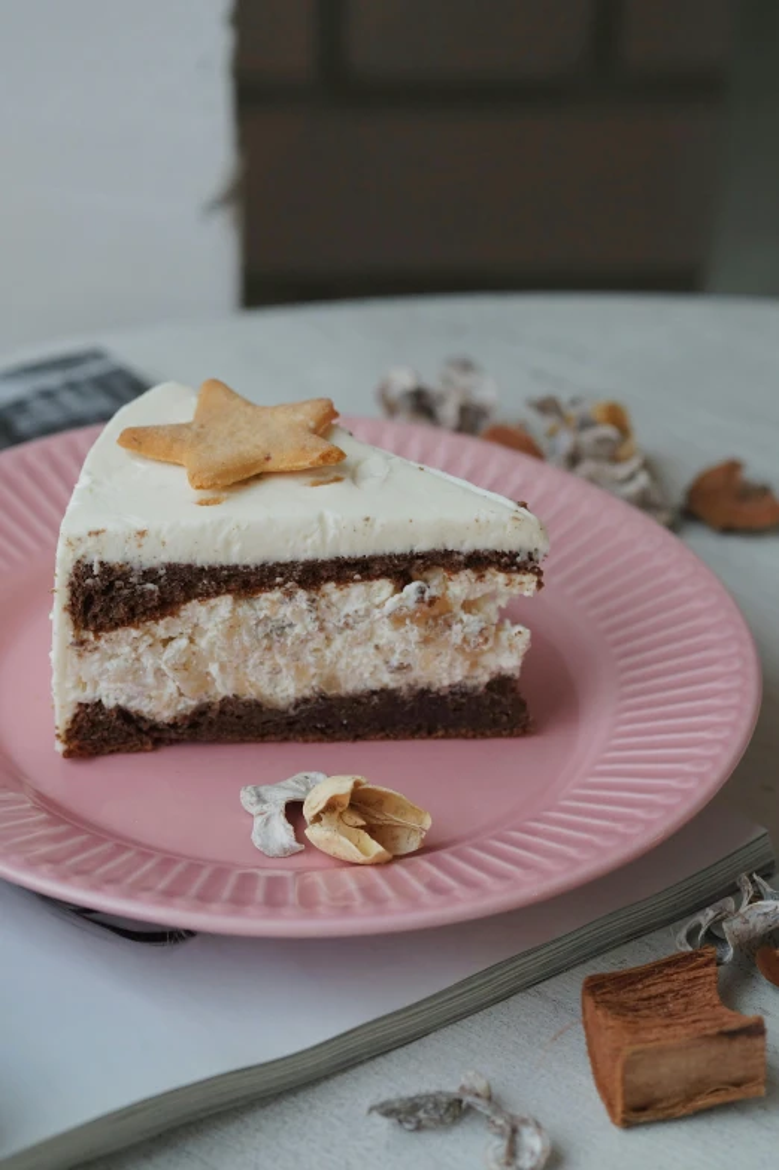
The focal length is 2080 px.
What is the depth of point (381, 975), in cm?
39.7
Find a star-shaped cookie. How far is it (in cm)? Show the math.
Pixel: (241, 438)
Edge pixels: (121, 443), (336, 446)
Size in pixels = √((336 − 121)² + (446 − 443)²) = 215 px
Physical size ≈ 4.9 cm
Distance = focal length × physical size / size in pixels = 2080 × 4.9 / 215 = 47.4 cm
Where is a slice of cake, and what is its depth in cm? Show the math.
Pixel: (281, 584)
Edge pixels: (57, 566), (532, 593)
Size in pixels = √((532 − 57)² + (593 − 566)²) = 476 px
Physical size ≈ 10.7 cm
Distance = focal length × physical size / size in pixels = 2080 × 10.7 / 476 = 46.8 cm
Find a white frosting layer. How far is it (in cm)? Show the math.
Pixel: (278, 508)
Edge pixels: (72, 499), (537, 521)
Size in pixels = √((537 − 72)² + (521 − 499)²) = 466 px
Physical size ≈ 10.3 cm
Distance = focal length × physical size / size in pixels = 2080 × 10.3 / 466 = 46.0 cm
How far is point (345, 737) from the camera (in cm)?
47.5
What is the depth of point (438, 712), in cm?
47.9
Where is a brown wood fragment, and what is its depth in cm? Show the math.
Pixel: (669, 1040)
Edge pixels: (582, 1009), (764, 1073)
Size in pixels = √((764 − 582)² + (1073 − 1009)²) = 193 px
Physical size ≈ 3.5 cm
Distance = focal length × physical size / size in pixels = 2080 × 3.5 / 193 = 37.7 cm
